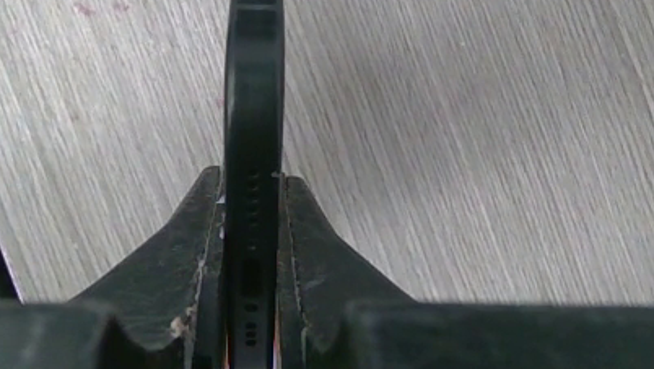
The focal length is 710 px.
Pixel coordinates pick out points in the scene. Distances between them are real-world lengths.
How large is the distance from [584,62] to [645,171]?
2.17 inches

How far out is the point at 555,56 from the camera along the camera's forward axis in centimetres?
30.9

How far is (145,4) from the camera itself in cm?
28.8

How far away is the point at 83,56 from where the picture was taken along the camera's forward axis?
0.288 m

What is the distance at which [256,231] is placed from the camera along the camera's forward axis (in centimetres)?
9.8

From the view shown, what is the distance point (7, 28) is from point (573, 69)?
24.4cm

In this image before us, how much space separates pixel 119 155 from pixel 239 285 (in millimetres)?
210

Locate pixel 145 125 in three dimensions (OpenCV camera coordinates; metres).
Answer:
(-0.078, -0.025, 0.295)

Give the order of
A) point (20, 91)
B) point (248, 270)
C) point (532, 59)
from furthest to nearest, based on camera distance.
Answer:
point (532, 59)
point (20, 91)
point (248, 270)

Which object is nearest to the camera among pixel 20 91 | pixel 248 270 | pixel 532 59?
pixel 248 270

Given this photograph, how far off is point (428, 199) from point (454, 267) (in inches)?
1.27

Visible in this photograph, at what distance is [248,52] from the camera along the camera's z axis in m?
0.090

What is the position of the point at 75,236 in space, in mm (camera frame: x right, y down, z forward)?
(-108, 22, 298)

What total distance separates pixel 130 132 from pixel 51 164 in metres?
0.037

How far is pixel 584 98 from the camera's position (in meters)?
0.313

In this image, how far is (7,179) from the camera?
0.958 ft

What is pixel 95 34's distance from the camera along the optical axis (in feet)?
0.942

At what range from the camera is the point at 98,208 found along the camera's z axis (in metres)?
0.298

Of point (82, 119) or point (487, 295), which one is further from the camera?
point (487, 295)

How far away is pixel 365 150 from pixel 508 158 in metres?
0.063

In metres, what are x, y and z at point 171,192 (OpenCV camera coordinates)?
(-0.067, 0.003, 0.300)

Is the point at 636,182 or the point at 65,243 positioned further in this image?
the point at 636,182
